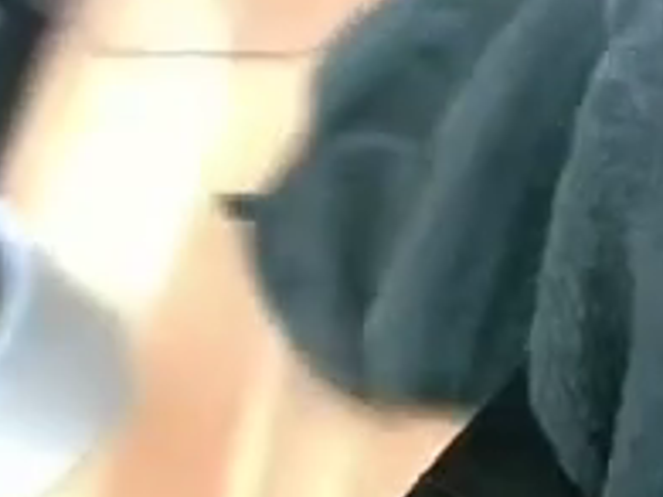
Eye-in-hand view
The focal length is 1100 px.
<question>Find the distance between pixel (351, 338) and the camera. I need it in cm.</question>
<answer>36.6 cm from the camera.</answer>
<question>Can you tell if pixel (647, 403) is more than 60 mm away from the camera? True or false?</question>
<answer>true</answer>
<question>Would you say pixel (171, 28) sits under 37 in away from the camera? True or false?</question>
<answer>true</answer>
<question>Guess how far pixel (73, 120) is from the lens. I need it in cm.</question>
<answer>Roughly 52.1 cm.</answer>
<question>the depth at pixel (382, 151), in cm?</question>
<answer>Close to 36.1 cm.</answer>
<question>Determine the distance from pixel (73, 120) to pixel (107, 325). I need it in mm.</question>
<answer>The distance is about 124 mm.</answer>
